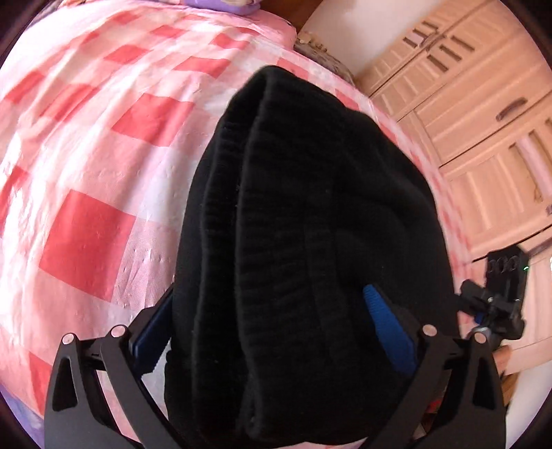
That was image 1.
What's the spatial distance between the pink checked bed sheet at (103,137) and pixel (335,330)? 19.4 cm
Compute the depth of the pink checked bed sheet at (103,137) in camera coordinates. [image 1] 11.2 cm
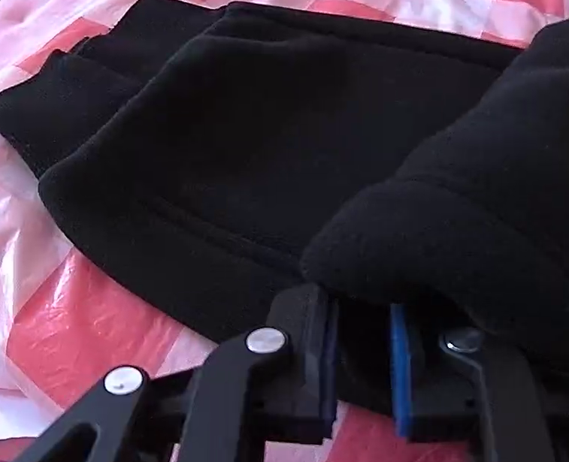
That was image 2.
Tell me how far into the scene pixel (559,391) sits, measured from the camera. 7.0 cm
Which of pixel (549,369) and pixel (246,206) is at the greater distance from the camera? Pixel (246,206)
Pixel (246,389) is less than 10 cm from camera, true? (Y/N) Y
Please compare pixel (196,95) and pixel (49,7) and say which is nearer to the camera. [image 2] Pixel (196,95)
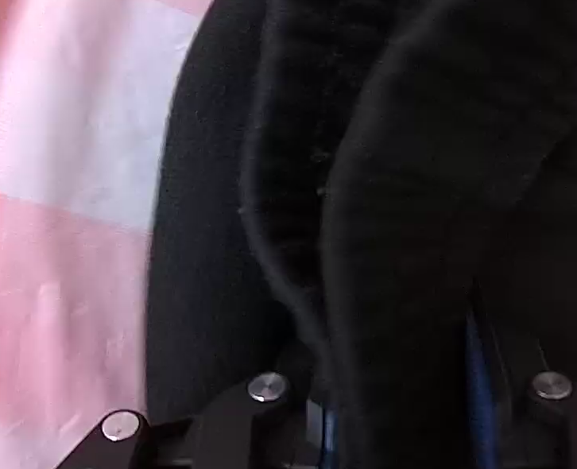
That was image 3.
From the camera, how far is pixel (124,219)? 11.0 cm
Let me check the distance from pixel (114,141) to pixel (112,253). 2.5 cm
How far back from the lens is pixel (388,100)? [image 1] 100.3 cm
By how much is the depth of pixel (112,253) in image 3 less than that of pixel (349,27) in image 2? 11.4 cm
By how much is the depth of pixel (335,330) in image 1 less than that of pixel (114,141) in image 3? 3.2 cm
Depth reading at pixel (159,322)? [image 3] 11.1 cm
